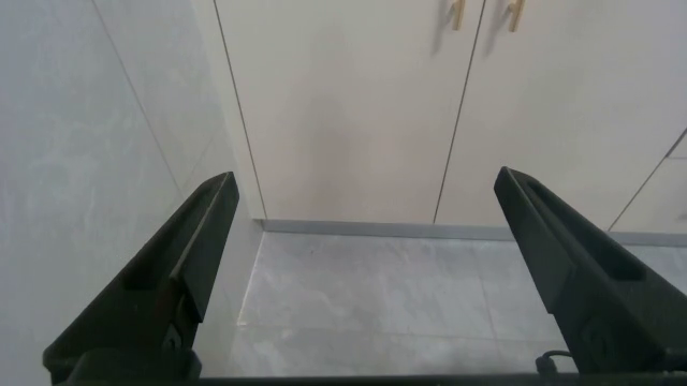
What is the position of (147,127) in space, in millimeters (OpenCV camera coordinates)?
(-231, -83, 405)

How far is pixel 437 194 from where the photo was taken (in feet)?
2.418

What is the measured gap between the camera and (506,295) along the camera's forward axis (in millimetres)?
785

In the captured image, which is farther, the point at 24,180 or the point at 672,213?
the point at 672,213

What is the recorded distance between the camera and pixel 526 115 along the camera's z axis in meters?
0.606

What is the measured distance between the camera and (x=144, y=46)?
0.392 metres

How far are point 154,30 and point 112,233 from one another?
0.798 feet

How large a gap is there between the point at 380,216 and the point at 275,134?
299mm

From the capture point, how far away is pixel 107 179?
346 mm

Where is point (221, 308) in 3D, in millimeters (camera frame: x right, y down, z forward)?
(-227, 208, 644)

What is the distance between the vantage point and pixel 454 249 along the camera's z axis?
2.852ft

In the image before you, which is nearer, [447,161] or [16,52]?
[16,52]

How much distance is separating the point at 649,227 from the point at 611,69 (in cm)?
47.6

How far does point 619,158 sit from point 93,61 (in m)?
0.849

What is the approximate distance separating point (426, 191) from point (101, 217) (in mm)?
574

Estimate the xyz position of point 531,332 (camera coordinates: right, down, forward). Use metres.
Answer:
(0.399, 0.286, 0.720)

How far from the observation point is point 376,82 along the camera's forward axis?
1.874ft

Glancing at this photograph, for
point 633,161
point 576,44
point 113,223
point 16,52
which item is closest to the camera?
point 16,52

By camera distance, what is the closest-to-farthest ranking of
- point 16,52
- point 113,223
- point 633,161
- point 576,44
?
point 16,52
point 113,223
point 576,44
point 633,161

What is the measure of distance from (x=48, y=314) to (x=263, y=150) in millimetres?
437

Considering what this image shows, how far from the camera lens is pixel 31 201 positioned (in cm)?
26.5

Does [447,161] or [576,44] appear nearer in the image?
[576,44]

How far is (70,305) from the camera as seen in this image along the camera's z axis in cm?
30.4
